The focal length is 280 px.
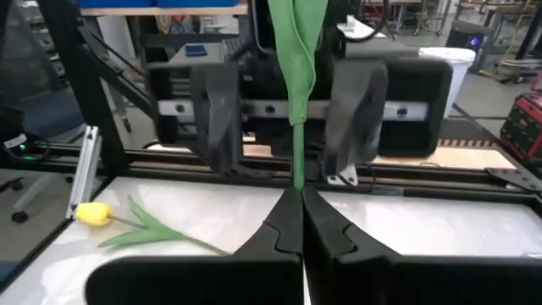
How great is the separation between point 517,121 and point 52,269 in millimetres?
2948

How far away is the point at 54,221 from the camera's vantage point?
0.425 meters

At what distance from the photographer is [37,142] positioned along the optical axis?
57.5 cm

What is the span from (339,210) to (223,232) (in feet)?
0.606

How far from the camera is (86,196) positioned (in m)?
0.452

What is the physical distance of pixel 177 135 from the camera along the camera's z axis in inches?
7.30

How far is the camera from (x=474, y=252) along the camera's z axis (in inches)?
14.51

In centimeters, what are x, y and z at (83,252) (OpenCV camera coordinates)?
(-26.3, 13.4, 37.5)

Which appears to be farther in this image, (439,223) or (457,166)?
(457,166)

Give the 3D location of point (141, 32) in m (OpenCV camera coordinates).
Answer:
(-1.254, -1.154, 2.576)

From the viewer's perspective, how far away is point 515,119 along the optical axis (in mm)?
2239

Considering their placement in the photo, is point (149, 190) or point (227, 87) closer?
point (227, 87)

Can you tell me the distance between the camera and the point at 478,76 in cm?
381.0

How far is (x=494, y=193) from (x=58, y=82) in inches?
92.42

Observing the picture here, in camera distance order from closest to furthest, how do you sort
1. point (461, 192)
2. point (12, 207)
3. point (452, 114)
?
point (461, 192), point (12, 207), point (452, 114)

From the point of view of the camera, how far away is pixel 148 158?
1.808 feet

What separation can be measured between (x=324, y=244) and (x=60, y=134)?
1.821 m
